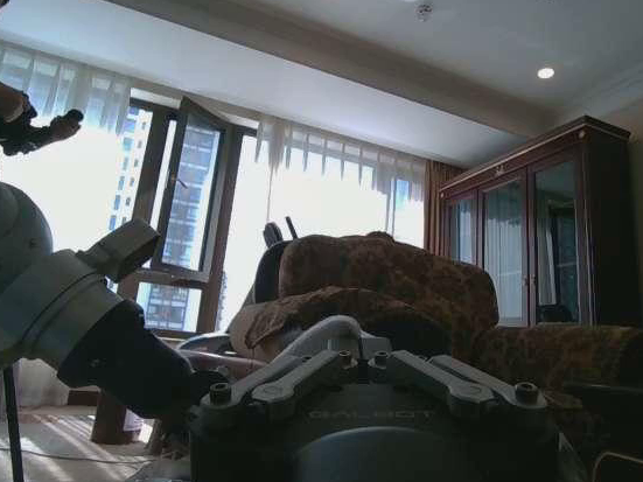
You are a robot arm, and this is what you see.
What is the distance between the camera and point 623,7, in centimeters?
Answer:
234.6 cm
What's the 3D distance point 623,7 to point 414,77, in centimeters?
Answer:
122.8 cm
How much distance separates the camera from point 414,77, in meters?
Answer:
3.101 m
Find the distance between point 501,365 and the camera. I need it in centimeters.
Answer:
161.1 cm
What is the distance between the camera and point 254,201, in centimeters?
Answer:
351.9 cm
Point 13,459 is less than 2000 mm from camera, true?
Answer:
yes
